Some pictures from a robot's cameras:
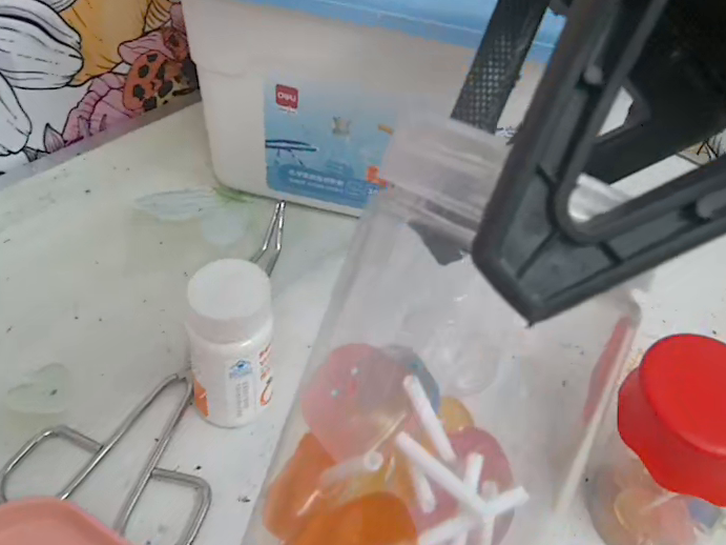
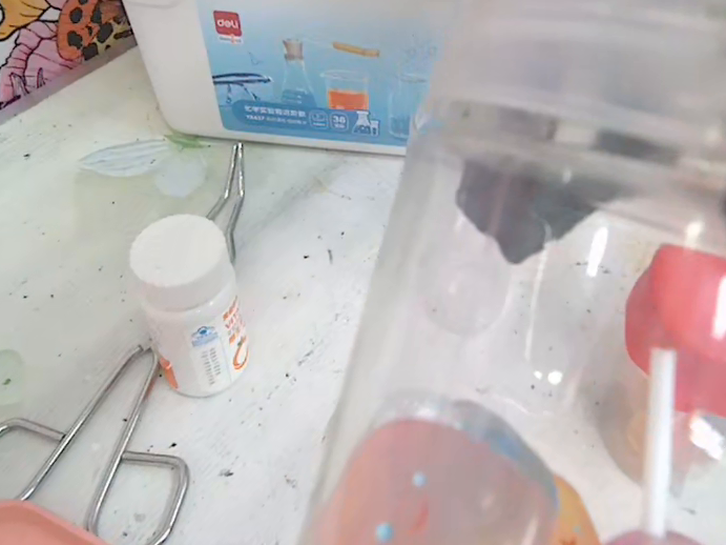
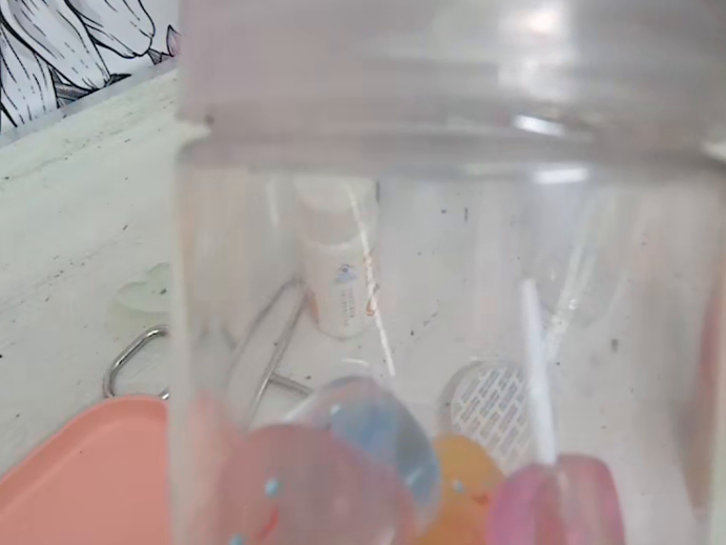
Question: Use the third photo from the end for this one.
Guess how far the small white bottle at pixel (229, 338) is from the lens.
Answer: It's 37.5 cm away.

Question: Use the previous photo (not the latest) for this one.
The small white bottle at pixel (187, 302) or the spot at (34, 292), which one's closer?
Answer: The small white bottle at pixel (187, 302), I think.

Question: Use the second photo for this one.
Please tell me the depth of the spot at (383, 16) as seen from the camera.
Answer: Somewhere near 40.2 cm.

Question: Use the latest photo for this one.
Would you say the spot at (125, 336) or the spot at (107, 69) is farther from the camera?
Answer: Looks like the spot at (107, 69).

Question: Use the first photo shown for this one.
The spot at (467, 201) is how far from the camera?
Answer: Close to 11.9 cm.

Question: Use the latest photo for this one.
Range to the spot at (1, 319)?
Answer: I'd say 41.1 cm.

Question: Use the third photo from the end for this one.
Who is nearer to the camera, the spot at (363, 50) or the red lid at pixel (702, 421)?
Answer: Closer: the red lid at pixel (702, 421)

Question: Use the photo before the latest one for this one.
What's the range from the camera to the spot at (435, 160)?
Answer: Roughly 7.1 cm from the viewpoint.

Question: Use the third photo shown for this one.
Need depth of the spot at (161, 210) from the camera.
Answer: Roughly 45.4 cm from the viewpoint.

